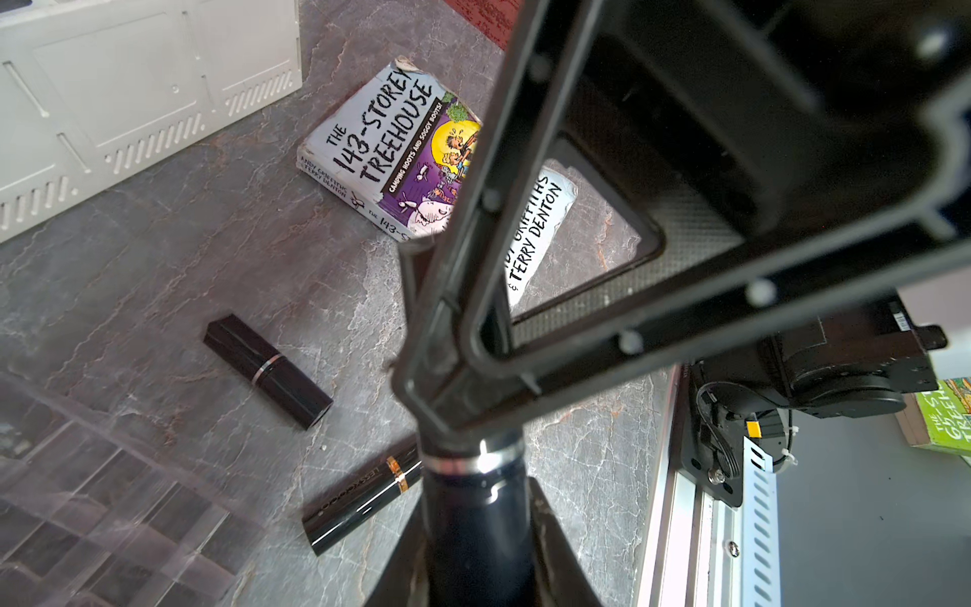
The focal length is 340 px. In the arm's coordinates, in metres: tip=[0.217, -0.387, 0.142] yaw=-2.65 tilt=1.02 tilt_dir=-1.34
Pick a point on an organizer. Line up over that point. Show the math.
Organizer: pixel (105, 500)
Going straight down, the gripper lands at: (402, 498)
Gap right in the image ≈ -0.135 m
Gap up in the image ≈ 0.000 m
Image right, in the arm's axes = (cos(yaw), sin(yaw)) = (cos(-2.65), sin(-2.65)) = (-0.882, -0.472)
Image up, in the arm's axes = (-sin(yaw), cos(yaw)) = (0.472, -0.882)
Move = gap right × image right + gap up × image up = -0.135 × (-0.882, -0.472) + 0.000 × (0.472, -0.882) = (0.119, 0.064) m
Goal = tip + move = (0.217, -0.387) + (0.119, 0.064) = (0.336, -0.323) m
Length of the move = √(0.119² + 0.064²) = 0.135 m
Lined up to begin with (within 0.02 m)? 0.135 ≥ 0.02, so no
